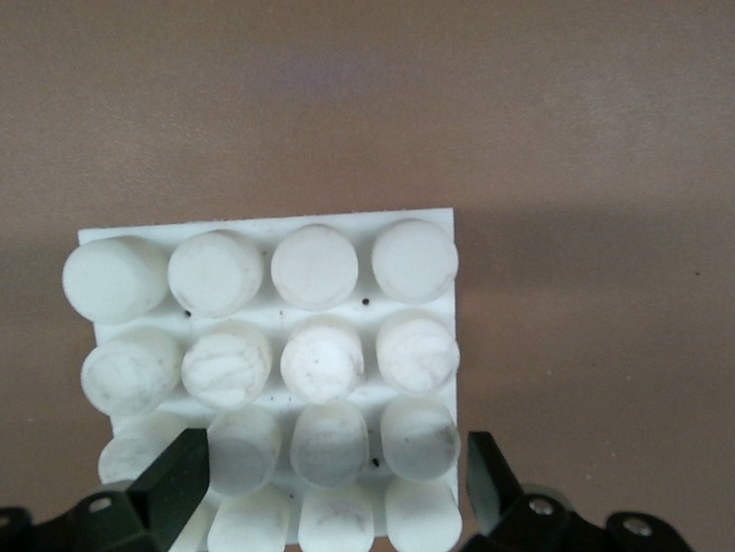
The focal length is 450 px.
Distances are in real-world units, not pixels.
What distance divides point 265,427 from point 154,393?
39mm

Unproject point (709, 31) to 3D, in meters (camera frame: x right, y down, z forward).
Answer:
(0.116, -0.084, 0.151)

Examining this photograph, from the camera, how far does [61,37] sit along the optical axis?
141mm

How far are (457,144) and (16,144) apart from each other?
5.80 inches

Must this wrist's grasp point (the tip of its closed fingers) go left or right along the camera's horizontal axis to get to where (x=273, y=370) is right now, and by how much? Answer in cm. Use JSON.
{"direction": "left", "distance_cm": 2.4}

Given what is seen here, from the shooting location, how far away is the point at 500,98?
0.151 meters

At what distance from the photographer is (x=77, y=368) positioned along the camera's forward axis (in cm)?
16.2

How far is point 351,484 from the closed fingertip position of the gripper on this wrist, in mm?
19

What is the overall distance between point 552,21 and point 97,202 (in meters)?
0.166

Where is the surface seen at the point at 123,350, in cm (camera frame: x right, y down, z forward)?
(-7.9, 2.3, 14.1)

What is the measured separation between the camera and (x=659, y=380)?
0.173 m

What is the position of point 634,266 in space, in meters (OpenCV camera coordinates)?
(0.098, -0.004, 0.164)

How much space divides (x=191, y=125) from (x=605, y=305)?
0.162m

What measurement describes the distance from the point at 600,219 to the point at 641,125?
35mm

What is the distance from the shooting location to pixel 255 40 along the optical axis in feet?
0.472

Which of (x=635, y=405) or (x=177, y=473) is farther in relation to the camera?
(x=635, y=405)

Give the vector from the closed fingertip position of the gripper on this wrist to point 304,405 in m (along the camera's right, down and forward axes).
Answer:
(-0.014, -0.012, 0.002)

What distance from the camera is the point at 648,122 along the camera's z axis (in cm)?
15.5

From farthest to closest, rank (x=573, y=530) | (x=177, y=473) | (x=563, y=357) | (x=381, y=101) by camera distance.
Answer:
(x=563, y=357) > (x=381, y=101) > (x=177, y=473) > (x=573, y=530)

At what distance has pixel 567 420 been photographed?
0.573 ft

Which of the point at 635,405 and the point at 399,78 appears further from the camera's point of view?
the point at 635,405

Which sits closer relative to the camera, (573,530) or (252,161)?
(573,530)

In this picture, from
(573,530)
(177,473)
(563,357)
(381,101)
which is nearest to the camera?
(573,530)

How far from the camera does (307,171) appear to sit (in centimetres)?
15.3

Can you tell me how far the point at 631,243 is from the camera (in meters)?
0.163

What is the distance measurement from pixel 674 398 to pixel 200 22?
22.1 centimetres

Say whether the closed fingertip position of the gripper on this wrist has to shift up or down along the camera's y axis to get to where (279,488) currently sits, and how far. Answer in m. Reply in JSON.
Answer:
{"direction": "down", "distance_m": 0.022}
